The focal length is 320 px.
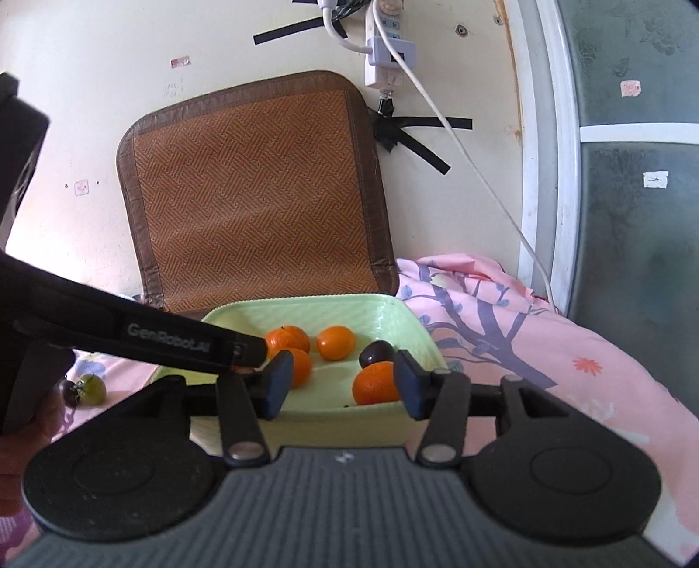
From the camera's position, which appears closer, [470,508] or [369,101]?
[470,508]

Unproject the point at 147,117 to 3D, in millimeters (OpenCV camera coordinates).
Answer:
(-290, -244, 381)

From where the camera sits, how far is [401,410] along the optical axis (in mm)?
141

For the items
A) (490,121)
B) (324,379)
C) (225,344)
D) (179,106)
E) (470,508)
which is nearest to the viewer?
(470,508)

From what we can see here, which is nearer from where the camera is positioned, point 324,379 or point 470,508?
point 470,508

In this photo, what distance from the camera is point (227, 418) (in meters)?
0.067

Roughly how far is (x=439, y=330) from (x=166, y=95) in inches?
19.58

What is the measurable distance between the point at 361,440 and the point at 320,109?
40.4cm

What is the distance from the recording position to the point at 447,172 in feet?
1.530

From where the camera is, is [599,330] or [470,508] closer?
[470,508]

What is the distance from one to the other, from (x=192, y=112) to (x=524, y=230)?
0.562 m

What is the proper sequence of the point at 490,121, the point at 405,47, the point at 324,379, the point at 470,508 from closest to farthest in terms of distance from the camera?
the point at 470,508, the point at 324,379, the point at 405,47, the point at 490,121

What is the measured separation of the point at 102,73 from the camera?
0.347 metres

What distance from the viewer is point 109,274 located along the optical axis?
44.8 centimetres

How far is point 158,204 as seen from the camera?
41.8 centimetres

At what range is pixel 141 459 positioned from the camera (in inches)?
1.85

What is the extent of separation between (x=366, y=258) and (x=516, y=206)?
283 mm

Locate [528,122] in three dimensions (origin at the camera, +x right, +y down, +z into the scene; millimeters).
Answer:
(311, -262, 431)

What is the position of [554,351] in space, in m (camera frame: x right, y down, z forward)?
(0.203, 0.068, 0.258)

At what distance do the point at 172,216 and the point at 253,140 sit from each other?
6.35 inches

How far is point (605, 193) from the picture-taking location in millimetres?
319

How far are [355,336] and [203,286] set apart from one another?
0.271 m

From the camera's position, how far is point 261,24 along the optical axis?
1.209ft
